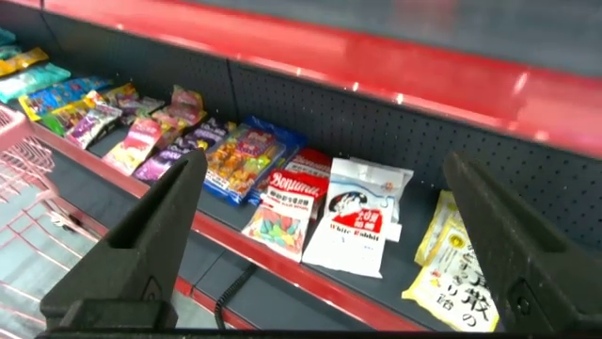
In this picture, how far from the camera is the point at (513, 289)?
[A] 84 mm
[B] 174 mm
[A] 84 mm

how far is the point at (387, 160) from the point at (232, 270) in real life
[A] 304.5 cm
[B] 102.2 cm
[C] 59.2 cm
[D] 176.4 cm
[C] 59.2 cm

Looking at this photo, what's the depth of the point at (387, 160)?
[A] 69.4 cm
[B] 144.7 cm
[A] 69.4 cm

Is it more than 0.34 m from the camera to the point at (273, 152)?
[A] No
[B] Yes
[B] Yes

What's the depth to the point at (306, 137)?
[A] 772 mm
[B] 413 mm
[A] 772 mm

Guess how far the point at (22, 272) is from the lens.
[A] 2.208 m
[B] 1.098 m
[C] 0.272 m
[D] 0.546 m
[B] 1.098 m

